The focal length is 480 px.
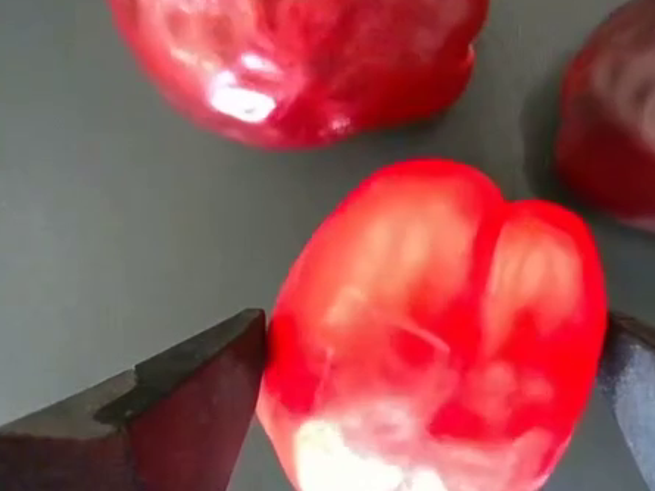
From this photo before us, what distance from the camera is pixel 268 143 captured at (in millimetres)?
112

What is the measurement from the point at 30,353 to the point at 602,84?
0.722 feet

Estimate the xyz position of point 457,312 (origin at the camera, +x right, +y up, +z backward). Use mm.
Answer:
(24, -12, -84)

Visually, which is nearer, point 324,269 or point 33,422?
point 33,422

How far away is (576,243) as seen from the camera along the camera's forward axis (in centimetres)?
8.8

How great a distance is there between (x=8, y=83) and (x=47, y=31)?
0.082 feet

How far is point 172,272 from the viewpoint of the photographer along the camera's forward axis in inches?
6.99

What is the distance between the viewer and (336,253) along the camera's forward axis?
96mm

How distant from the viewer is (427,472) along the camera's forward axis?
0.087 meters

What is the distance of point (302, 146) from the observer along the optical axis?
0.113 metres

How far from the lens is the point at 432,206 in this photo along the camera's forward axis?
0.297 ft

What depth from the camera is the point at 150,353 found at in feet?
0.612

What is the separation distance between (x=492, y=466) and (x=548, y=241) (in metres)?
0.044

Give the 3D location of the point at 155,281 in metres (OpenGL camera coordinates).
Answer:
(-0.061, -0.013, -0.180)

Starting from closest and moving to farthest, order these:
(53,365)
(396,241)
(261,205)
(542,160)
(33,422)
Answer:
(33,422) → (396,241) → (542,160) → (261,205) → (53,365)

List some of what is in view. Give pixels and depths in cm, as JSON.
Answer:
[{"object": "bright red lobed pepper", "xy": [442, 330], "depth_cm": 8.4}]

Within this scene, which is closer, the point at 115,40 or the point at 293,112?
the point at 293,112

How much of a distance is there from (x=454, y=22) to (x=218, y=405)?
8.5 centimetres
